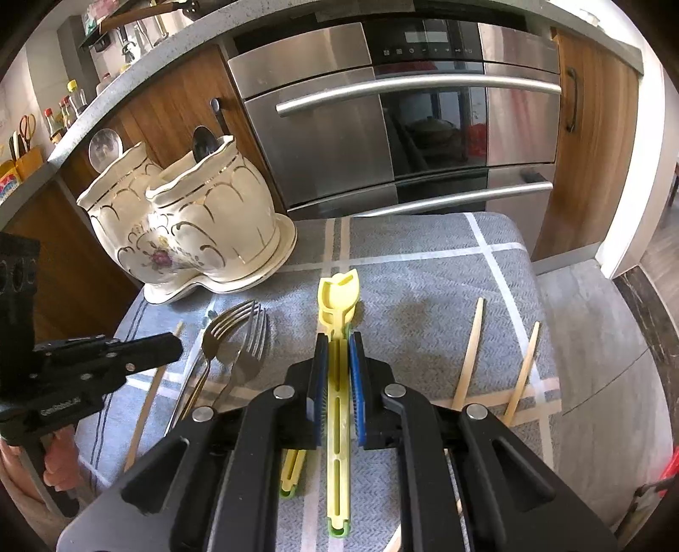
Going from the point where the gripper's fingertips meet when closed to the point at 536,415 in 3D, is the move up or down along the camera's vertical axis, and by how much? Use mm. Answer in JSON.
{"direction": "down", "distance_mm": 41}

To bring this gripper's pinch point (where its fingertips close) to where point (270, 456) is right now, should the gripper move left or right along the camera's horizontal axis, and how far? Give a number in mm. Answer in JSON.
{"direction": "left", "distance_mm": 18}

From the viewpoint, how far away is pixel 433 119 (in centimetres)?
35.2

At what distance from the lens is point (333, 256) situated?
225mm

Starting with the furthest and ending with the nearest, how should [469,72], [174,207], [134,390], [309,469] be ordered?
[469,72] → [134,390] → [174,207] → [309,469]

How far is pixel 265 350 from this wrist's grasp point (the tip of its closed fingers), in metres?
0.07

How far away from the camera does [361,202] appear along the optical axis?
45.9 cm

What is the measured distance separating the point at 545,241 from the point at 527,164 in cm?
27.9

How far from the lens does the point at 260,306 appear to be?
0.683ft

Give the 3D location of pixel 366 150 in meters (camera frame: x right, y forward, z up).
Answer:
(0.049, 0.394, 0.210)

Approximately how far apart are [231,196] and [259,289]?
3.51 inches

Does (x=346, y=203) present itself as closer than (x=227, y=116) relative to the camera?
No

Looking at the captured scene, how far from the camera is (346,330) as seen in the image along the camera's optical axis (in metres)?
0.13

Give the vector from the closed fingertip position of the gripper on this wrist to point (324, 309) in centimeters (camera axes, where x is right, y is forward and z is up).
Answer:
(-0.8, 1.2, 2.0)

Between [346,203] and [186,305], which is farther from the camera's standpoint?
[346,203]

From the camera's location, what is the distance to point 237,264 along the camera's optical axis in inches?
7.48

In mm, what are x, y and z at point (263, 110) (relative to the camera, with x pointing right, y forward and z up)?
(-111, 328, 256)

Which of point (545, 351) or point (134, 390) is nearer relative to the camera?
point (545, 351)

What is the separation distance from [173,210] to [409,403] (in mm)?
175

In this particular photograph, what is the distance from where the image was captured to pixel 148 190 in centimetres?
15.5

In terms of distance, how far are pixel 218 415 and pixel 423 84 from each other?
40.5 centimetres

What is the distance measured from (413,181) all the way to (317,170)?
173mm

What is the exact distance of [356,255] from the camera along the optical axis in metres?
0.22

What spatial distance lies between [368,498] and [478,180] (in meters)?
0.52

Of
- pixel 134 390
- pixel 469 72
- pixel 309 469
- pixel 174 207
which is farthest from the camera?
pixel 469 72

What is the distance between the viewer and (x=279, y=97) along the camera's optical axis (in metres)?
0.32

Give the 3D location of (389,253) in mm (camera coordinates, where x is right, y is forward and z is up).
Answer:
(44, 210, 20)
